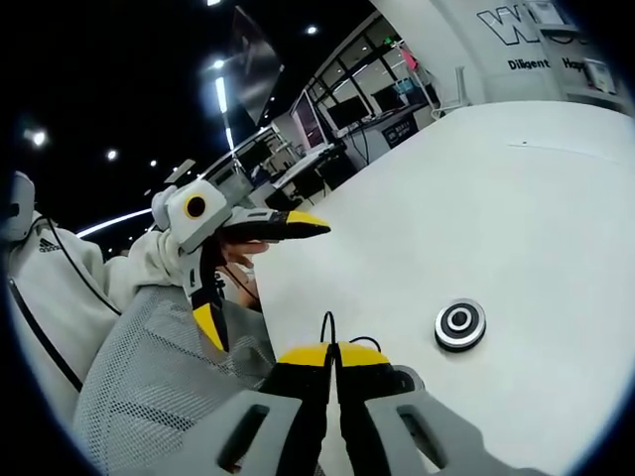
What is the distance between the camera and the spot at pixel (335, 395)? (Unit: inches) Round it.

Roughly 6 in

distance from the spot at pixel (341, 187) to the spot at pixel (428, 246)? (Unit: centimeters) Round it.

Roughly 43 cm

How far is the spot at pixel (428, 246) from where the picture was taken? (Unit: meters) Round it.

Roughly 0.24 m

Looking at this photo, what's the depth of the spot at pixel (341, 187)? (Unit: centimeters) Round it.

Roughly 62 cm

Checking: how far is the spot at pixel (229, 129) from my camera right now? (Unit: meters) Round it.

Roughly 4.08 m

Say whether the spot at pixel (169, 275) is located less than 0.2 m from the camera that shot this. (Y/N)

N

